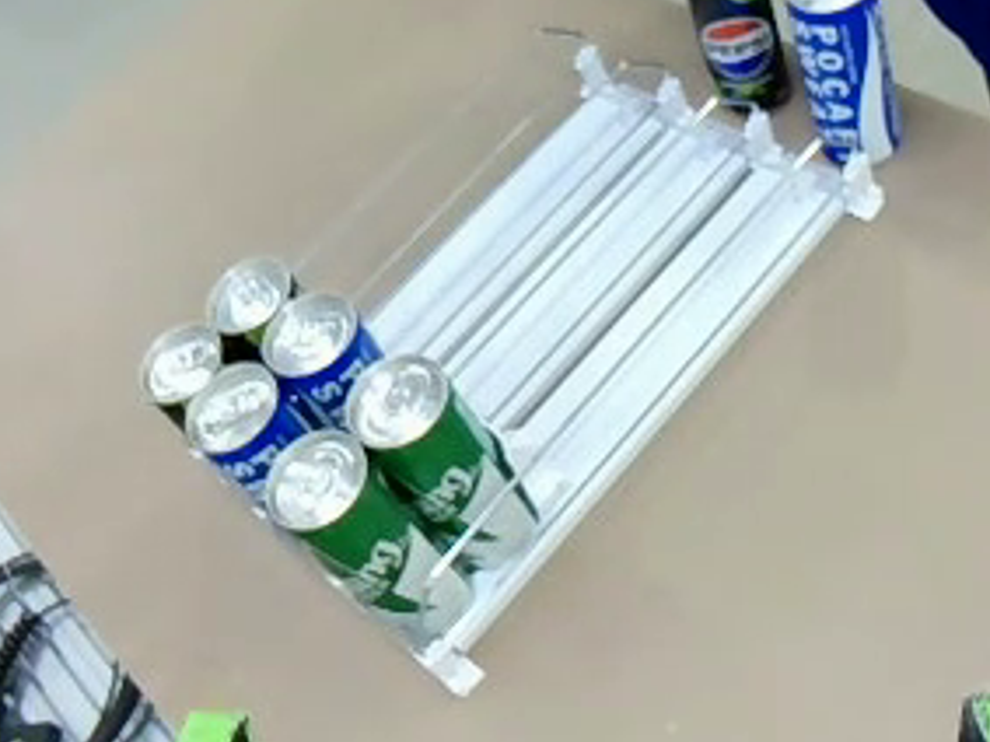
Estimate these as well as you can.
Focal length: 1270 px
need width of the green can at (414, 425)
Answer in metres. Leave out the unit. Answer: 0.052
